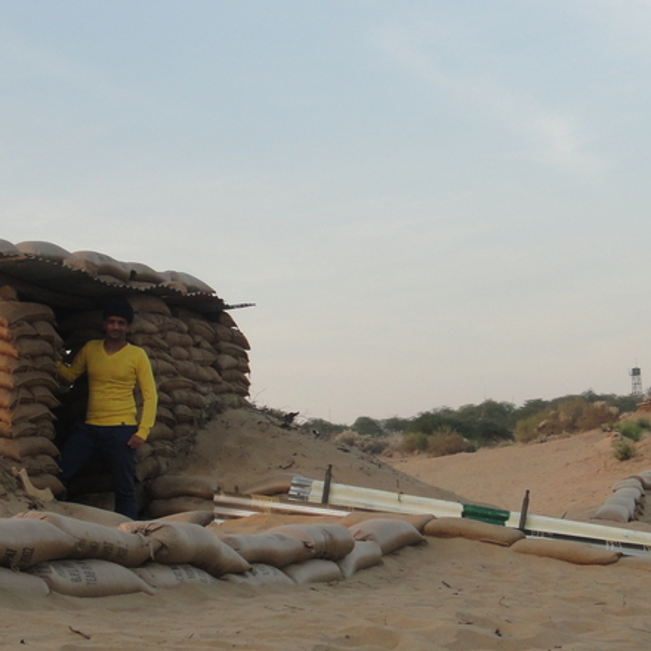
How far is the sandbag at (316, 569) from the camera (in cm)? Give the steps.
Endpoints: (284, 573), (340, 569)
True span ≈ 29.2 cm
Apparent span = √((340 − 284)² + (573 − 569)²) = 56 px
Focal length ≈ 1000 px
Depth = focal length × true span / apparent span = 1000 × 29.2 / 56 = 521.4 cm
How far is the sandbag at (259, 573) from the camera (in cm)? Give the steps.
Endpoints: (222, 576), (289, 577)
True span ≈ 32.4 cm
Apparent span = √((289 − 222)² + (577 − 576)²) = 67 px
Depth = focal length × true span / apparent span = 1000 × 32.4 / 67 = 483.6 cm
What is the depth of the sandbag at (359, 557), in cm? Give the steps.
Endpoints: (337, 565), (380, 547)
True span ≈ 26.4 cm
Apparent span = √((380 − 337)² + (565 − 547)²) = 47 px
Depth = focal length × true span / apparent span = 1000 × 26.4 / 47 = 561.7 cm
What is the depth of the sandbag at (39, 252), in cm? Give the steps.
Endpoints: (17, 245), (69, 253)
True span ≈ 37.4 cm
Apparent span = √((69 − 17)² + (253 − 245)²) = 53 px
Depth = focal length × true span / apparent span = 1000 × 37.4 / 53 = 705.7 cm
